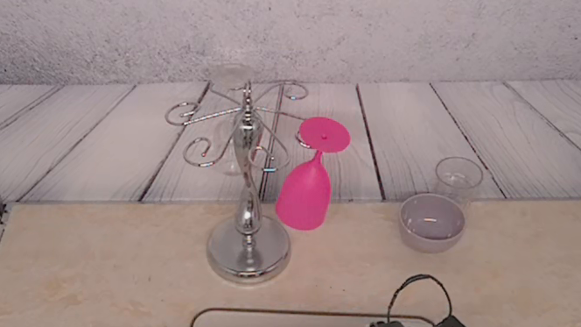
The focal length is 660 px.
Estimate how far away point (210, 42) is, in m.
1.028
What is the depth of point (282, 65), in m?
1.057
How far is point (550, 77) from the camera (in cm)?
107.6
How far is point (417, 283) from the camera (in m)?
0.789
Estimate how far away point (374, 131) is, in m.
1.152
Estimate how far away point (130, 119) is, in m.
1.128
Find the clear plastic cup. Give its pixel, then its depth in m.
(460, 176), 1.217 m
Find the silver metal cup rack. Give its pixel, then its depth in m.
(251, 246), 1.152 m
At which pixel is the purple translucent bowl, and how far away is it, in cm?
(430, 222), 116.7 cm
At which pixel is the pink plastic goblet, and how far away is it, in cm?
(304, 202), 103.5 cm
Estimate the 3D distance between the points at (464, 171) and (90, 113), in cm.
67.3
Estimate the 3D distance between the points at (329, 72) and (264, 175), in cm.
24.6
